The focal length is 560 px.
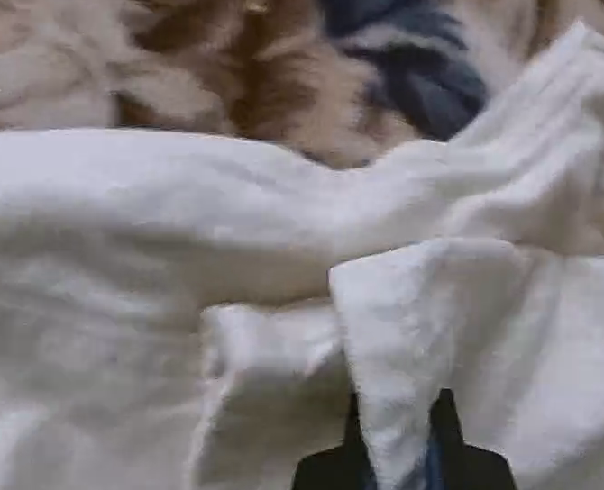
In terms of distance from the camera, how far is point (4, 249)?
4.82 inches

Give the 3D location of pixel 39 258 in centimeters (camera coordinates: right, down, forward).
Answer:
(-6.4, 0.3, 12.4)

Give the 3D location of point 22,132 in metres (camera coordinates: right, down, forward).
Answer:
(-0.078, -0.031, 0.138)

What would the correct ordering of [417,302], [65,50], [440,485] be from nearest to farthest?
1. [440,485]
2. [417,302]
3. [65,50]

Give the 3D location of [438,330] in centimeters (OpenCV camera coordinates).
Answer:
(3.0, 1.9, 11.8)

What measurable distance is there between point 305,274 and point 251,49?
0.073 meters

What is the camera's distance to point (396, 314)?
0.383 feet

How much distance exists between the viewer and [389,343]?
0.114 m

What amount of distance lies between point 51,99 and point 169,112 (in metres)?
0.037

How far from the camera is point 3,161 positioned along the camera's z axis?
0.126 metres

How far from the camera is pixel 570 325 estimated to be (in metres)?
0.131

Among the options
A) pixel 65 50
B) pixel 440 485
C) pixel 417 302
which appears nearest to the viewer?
pixel 440 485

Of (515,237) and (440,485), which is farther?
(515,237)

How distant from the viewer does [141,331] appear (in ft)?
0.430

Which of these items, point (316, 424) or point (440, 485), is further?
point (316, 424)

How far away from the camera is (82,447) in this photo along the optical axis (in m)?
0.128

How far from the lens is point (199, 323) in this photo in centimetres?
13.2

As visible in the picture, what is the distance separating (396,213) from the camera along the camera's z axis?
130mm

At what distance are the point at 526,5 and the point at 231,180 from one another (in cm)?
11.8

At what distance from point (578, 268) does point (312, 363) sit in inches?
3.00

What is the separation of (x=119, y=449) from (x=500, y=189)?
119 millimetres

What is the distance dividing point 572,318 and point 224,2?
138 mm

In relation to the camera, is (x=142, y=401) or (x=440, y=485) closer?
(x=440, y=485)
